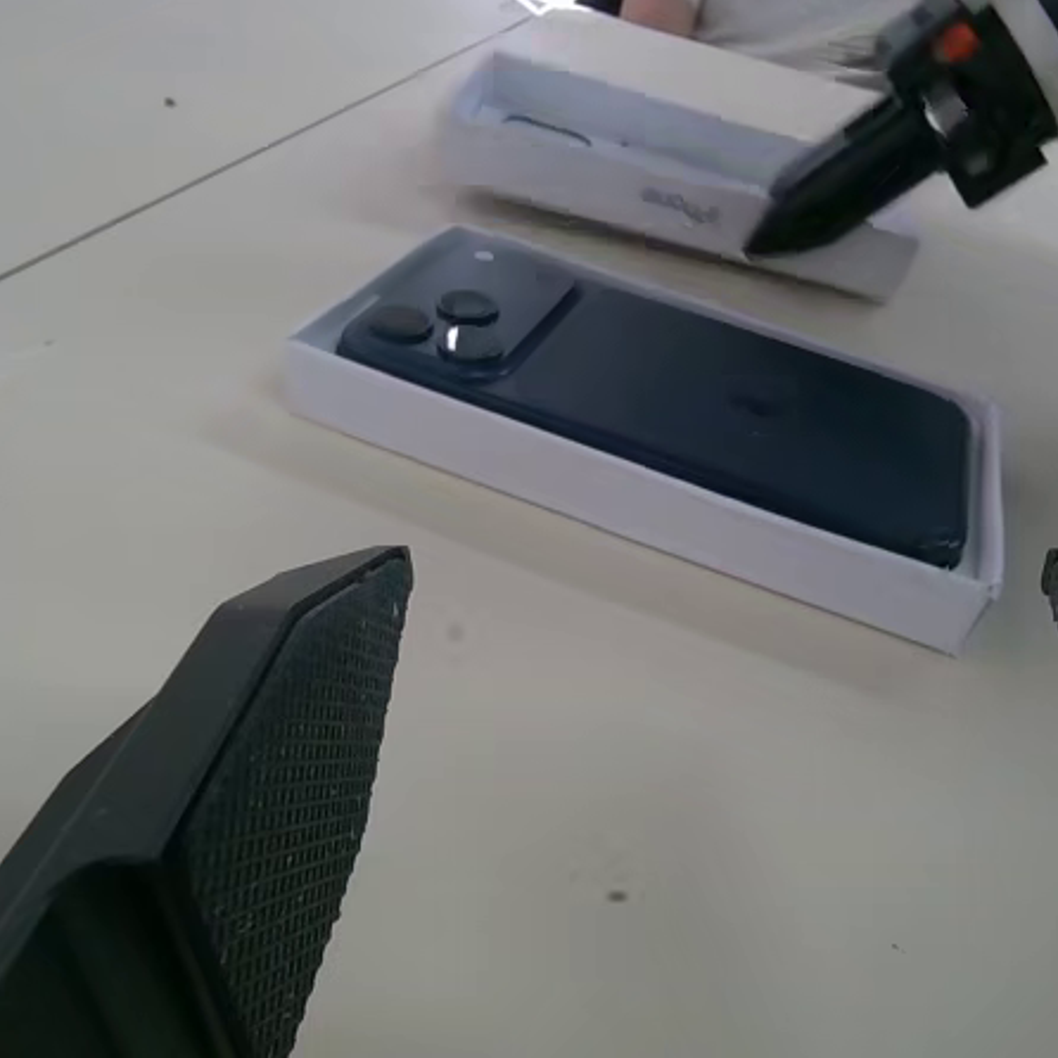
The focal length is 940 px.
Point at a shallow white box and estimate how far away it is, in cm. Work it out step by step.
Position in the image: (596, 482)
Endpoints: (331, 309), (1000, 538)
Size in the image = √((1000 − 331)² + (538 − 309)²) = 707 px
Physical size ≈ 16.9 cm
Depth = focal length × physical size ÷ size in the image = 940 × 16.9 ÷ 707 = 22.5 cm
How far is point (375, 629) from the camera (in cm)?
9.2
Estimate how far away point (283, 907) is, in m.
0.069
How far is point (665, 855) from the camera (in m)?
0.152
